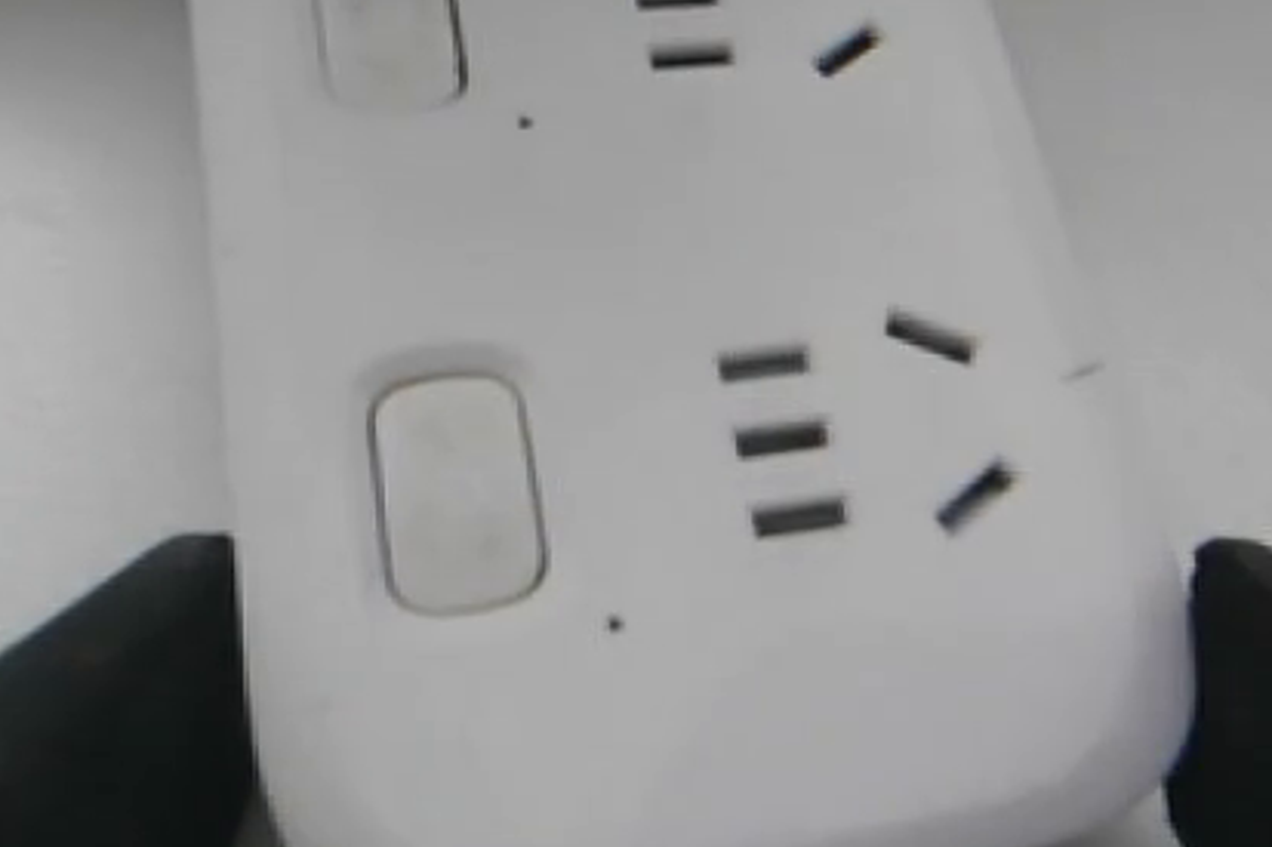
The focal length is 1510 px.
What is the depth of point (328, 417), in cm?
11.1
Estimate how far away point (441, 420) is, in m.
0.112
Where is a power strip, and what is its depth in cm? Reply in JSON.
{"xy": [706, 574], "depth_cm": 11.0}
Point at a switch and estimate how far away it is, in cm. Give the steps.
Pixel: (454, 454)
Edges: (443, 380), (472, 612)
Size in pixels = √((472 − 443)² + (612 − 380)²) = 234 px
Physical size ≈ 1.8 cm
Distance = focal length × physical size / size in pixels = 1510 × 1.8 / 234 = 11.6 cm
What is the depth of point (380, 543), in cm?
10.8
